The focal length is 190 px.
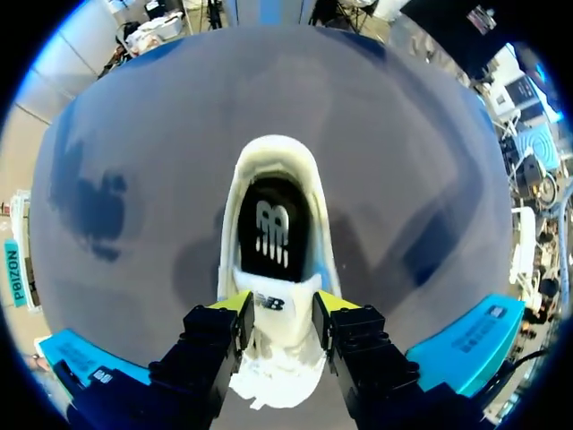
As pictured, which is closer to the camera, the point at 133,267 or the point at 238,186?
the point at 238,186

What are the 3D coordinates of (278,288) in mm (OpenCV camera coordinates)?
(-4, 43, 113)

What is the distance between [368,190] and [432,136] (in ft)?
0.65

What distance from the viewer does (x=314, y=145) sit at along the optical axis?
219mm

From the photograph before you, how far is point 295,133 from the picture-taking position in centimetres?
21.8

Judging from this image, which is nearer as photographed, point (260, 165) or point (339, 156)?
point (260, 165)

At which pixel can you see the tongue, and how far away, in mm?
(277,289), 113 mm

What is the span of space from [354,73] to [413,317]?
1.345 feet

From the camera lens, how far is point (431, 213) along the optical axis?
229 mm

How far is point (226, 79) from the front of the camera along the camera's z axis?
8.48 inches

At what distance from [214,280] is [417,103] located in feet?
1.46

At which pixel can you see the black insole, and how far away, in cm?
[274,224], 16.7 cm

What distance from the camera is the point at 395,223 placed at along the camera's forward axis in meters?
0.22

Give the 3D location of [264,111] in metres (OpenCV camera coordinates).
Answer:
(-0.026, -0.140, 0.217)

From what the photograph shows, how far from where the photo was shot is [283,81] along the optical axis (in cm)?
22.1

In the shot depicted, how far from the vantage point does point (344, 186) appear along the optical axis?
0.22m

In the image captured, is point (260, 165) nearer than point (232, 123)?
Yes

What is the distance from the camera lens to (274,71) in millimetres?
222

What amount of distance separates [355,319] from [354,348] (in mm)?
19
